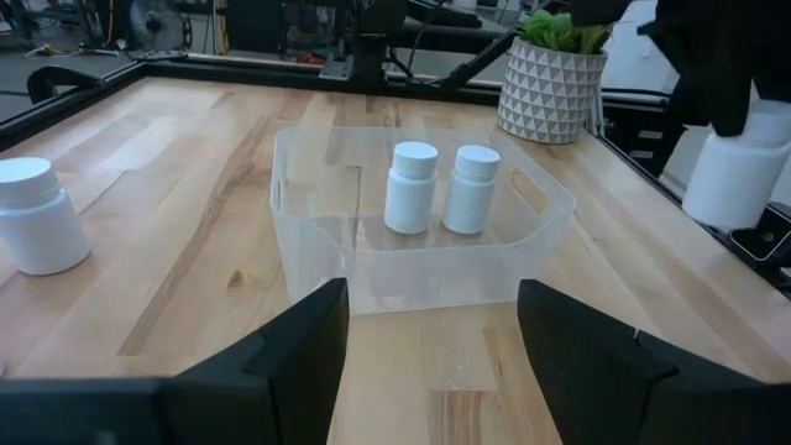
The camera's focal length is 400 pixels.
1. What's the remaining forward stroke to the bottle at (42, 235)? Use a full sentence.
To be level with the bottle at (42, 235), the gripper must still advance 14.3 cm.
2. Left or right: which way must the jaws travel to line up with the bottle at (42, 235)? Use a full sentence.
The side of the gripper that the bottle at (42, 235) is on is the left.
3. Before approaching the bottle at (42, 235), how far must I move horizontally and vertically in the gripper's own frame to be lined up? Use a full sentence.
Aligning the claw with the bottle at (42, 235) in the gripper's own frame takes 24.2 cm left and 3.8 cm down.
